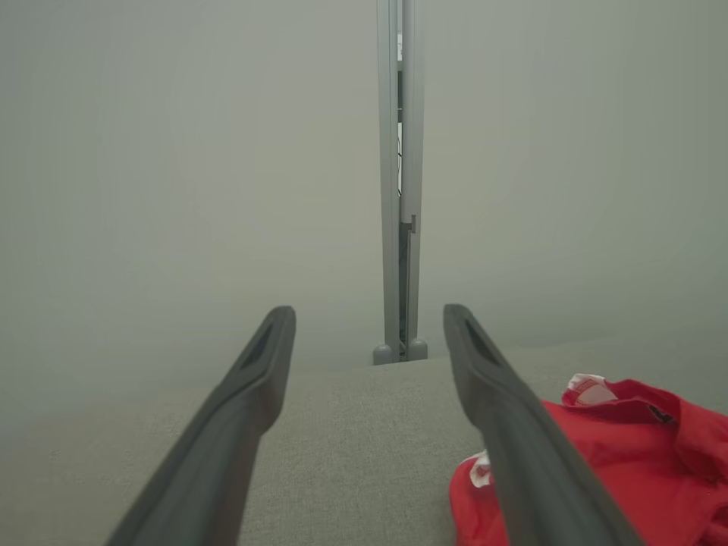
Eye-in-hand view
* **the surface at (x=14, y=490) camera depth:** 31 centimeters
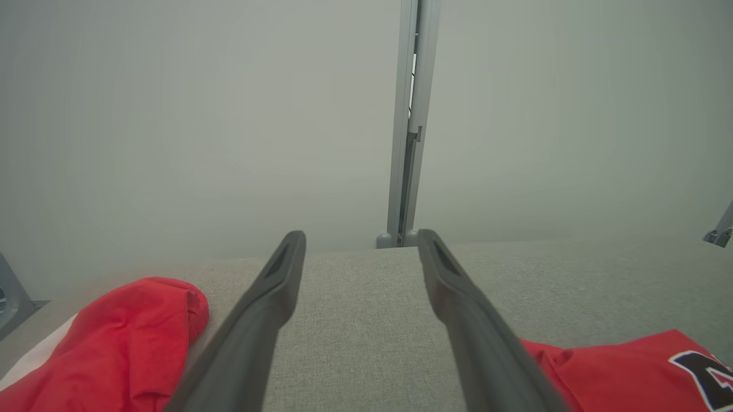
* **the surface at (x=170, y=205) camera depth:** 62 centimeters
